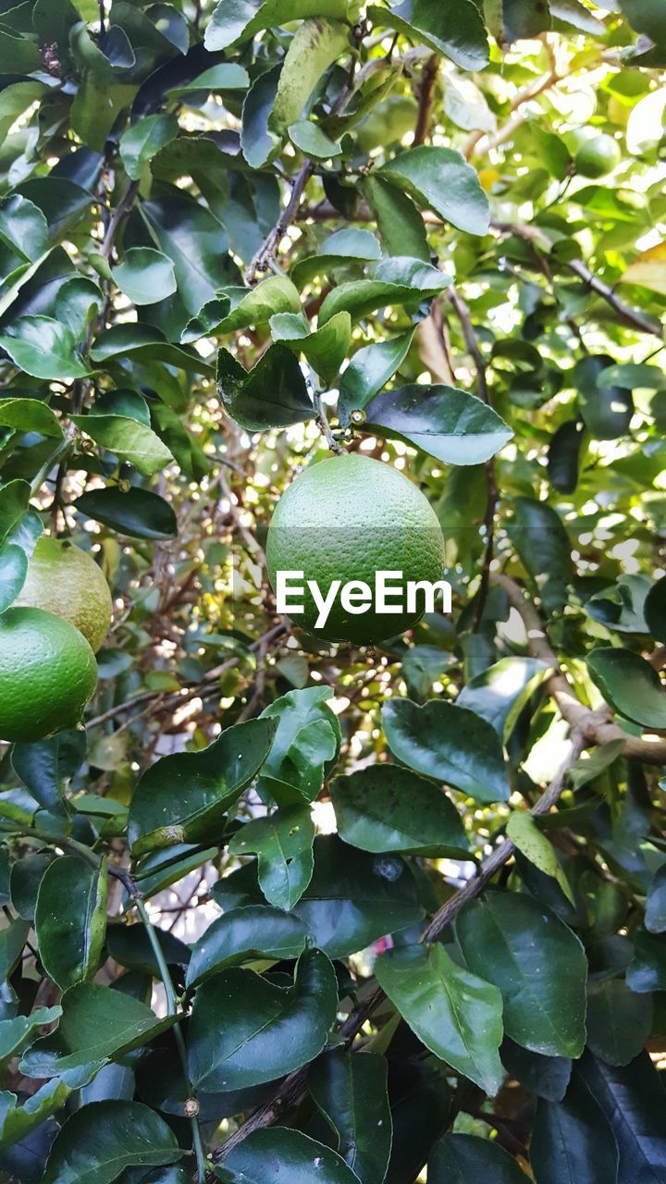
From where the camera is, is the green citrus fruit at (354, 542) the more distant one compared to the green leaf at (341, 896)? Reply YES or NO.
NO

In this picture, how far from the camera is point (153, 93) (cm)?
52.4 centimeters or so.

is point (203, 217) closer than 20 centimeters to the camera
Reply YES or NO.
NO

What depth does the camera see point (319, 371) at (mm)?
410 millimeters or so.

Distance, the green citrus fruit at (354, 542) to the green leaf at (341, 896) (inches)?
Roughly 6.0 inches.

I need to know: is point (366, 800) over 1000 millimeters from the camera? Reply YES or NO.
NO

